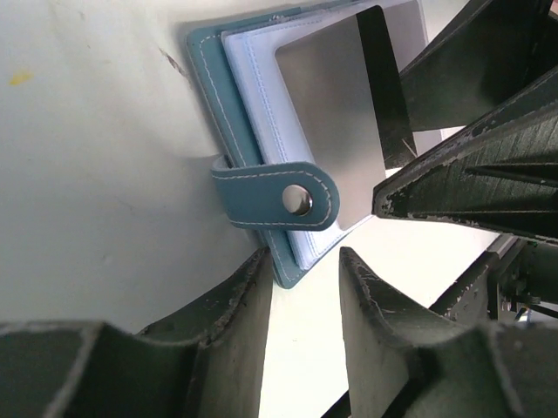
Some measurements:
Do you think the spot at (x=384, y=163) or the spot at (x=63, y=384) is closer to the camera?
spot at (x=63, y=384)
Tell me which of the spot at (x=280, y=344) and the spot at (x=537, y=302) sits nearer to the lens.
spot at (x=280, y=344)
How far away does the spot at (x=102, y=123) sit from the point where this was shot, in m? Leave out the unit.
0.111
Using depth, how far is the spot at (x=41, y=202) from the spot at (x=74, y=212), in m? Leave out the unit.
0.008
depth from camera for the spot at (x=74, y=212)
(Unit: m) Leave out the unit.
0.108
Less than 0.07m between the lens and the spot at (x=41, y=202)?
No
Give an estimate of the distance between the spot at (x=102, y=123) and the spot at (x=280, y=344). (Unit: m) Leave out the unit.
0.111
